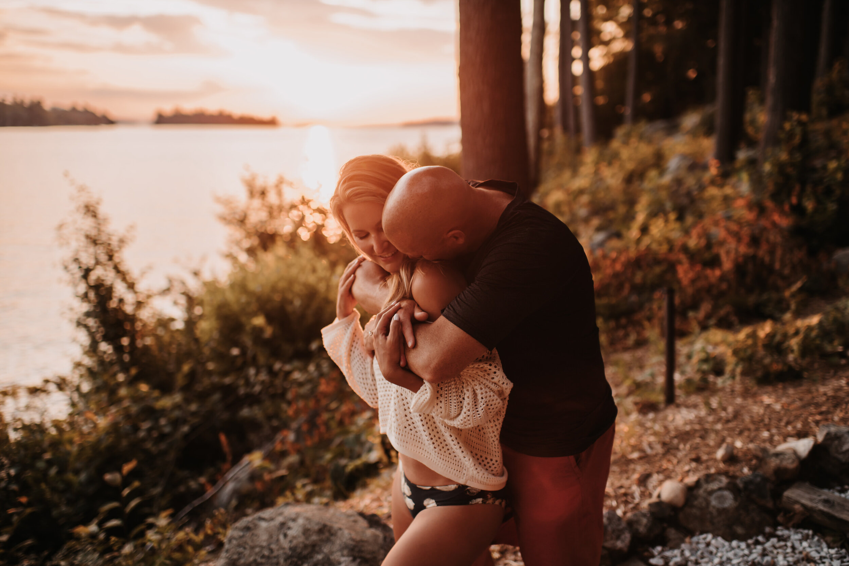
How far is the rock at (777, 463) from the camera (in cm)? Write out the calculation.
Endpoints: (760, 465), (799, 465)
Actual span ≈ 22.3 cm
Apparent span = 799 - 760 = 39 px
Focal length ≈ 500 px
Depth = focal length * actual span / apparent span = 500 * 22.3 / 39 = 285.9 cm
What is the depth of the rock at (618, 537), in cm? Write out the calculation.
Endpoints: (615, 511), (613, 557)
Actual span ≈ 25.5 cm
Apparent span = sqrt((615 - 613)^2 + (557 - 511)^2) = 46 px
Depth = focal length * actual span / apparent span = 500 * 25.5 / 46 = 277.2 cm
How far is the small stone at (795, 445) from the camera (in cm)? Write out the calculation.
Endpoints: (775, 449), (814, 442)
Actual span ≈ 23.3 cm
Apparent span = sqrt((814 - 775)^2 + (449 - 442)^2) = 40 px
Depth = focal length * actual span / apparent span = 500 * 23.3 / 40 = 291.2 cm
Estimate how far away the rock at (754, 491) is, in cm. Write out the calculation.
Endpoints: (740, 477), (773, 509)
Actual span ≈ 25.6 cm
Apparent span = sqrt((773 - 740)^2 + (509 - 477)^2) = 46 px
Depth = focal length * actual span / apparent span = 500 * 25.6 / 46 = 278.3 cm
